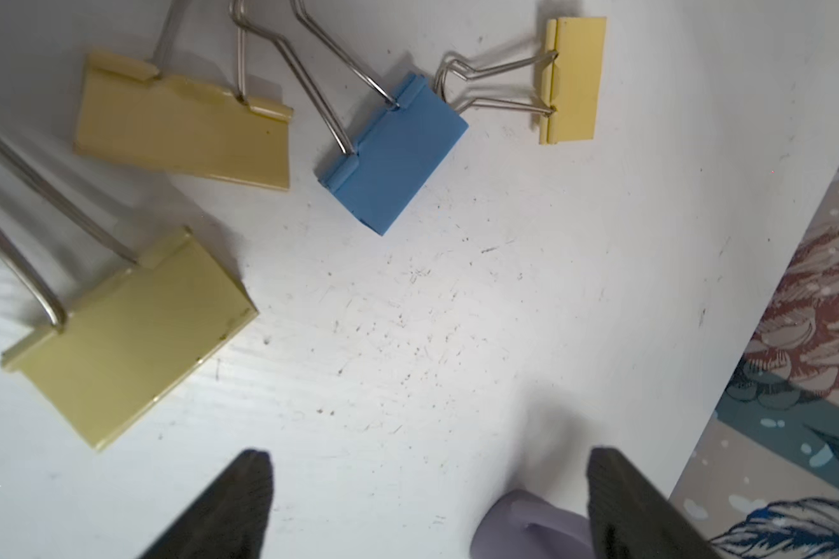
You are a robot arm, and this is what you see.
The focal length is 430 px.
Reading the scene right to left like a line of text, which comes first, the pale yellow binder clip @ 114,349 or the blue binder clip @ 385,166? The blue binder clip.
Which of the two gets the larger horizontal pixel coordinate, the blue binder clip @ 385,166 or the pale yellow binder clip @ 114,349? The blue binder clip.
